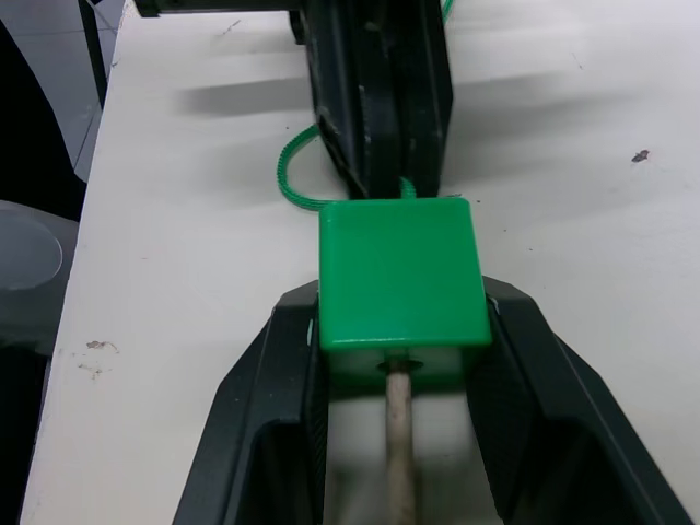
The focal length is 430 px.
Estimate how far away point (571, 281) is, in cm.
10.3
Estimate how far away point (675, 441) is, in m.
0.085
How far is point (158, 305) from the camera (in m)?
0.101
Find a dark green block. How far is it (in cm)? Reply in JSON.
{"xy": [401, 275], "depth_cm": 7.5}
